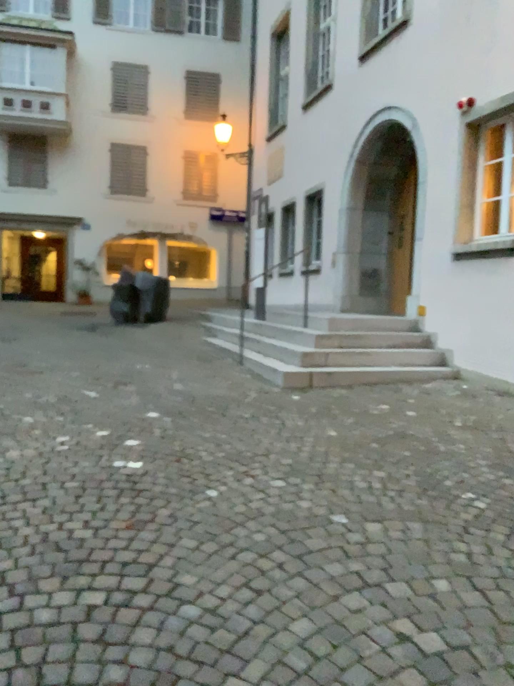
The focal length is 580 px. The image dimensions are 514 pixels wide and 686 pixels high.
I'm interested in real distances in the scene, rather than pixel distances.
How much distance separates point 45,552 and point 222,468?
50.0 inches

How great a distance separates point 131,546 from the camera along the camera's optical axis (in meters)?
2.62

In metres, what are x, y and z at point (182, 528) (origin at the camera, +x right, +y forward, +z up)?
(-0.36, 2.81, -0.94)

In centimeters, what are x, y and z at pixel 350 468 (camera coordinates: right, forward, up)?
(60, 363, -84)

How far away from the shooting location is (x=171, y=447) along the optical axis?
394cm

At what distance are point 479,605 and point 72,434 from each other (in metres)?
2.93

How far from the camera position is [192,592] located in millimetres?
2295

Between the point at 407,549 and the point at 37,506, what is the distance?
1871 millimetres

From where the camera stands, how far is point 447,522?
293 cm

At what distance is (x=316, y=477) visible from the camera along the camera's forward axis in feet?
11.5

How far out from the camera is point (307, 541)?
2.71m

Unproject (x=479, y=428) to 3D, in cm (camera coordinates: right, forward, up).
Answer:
(173, 447, -72)

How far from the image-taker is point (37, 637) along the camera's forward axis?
2000mm

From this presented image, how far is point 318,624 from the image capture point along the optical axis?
2.12 m

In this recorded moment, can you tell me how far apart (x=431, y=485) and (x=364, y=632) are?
1.48 metres

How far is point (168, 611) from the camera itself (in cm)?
218
